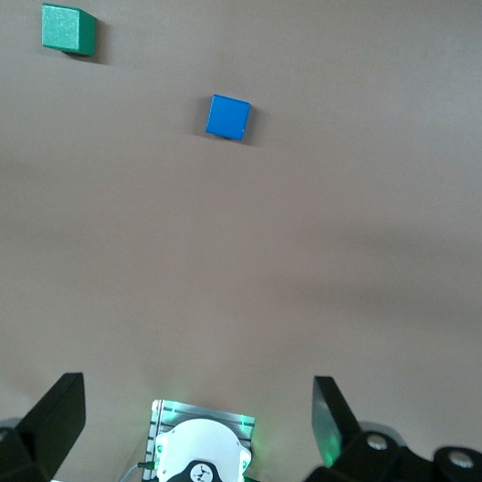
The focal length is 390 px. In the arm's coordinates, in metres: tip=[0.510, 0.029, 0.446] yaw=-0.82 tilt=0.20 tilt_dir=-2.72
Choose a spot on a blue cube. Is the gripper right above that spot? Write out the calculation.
Blue cube: at (228, 117)
Where the gripper would land: (237, 191)
Offset right in the image: about -0.011 m
Offset up in the image: about 0.107 m
Image right, in the arm's axes = (cos(yaw), sin(yaw)) = (cos(-0.82), sin(-0.82)) = (0.682, -0.731)
Image up, in the arm's axes = (-sin(yaw), cos(yaw)) = (0.731, 0.682)
Move = offset right * image right + offset up * image up = -0.011 * (0.682, -0.731) + 0.107 * (0.731, 0.682) = (0.071, 0.081) m
Target = tip + move = (0.510, 0.029) + (0.071, 0.081) = (0.581, 0.110) m
Distance to move = sqrt(0.071^2 + 0.081^2) = 0.108 m
Lined up (within 0.02 m)? 0.108 >= 0.02, so no
